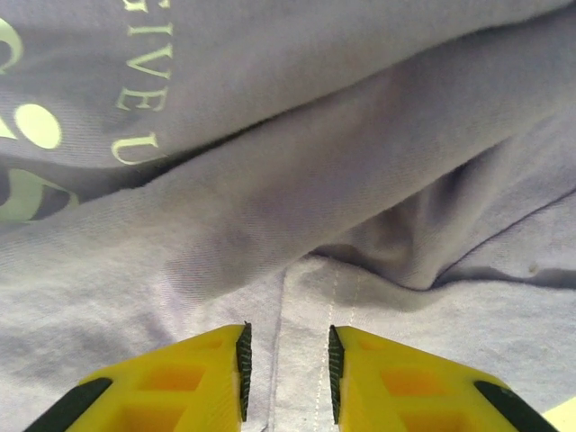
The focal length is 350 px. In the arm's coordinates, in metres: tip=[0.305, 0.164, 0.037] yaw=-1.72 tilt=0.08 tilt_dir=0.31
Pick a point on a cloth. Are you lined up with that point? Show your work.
Cloth: at (194, 146)
Going straight down, the gripper lands at: (293, 296)
Offset right in the image ≈ -0.025 m
Offset up in the image ≈ 0.050 m
Image right, in the arm's axes = (cos(yaw), sin(yaw)) = (cos(-1.72), sin(-1.72)) = (-0.149, -0.989)
Image up, in the arm's axes = (-sin(yaw), cos(yaw)) = (0.989, -0.149)
Move = offset right × image right + offset up × image up = -0.025 × (-0.149, -0.989) + 0.050 × (0.989, -0.149) = (0.053, 0.017) m
New position = tip + move = (0.305, 0.164) + (0.053, 0.017) = (0.358, 0.181) m
Distance to move = √(0.053² + 0.017²) = 0.056 m
Lined up (within 0.02 m)? 0.056 ≥ 0.02, so no
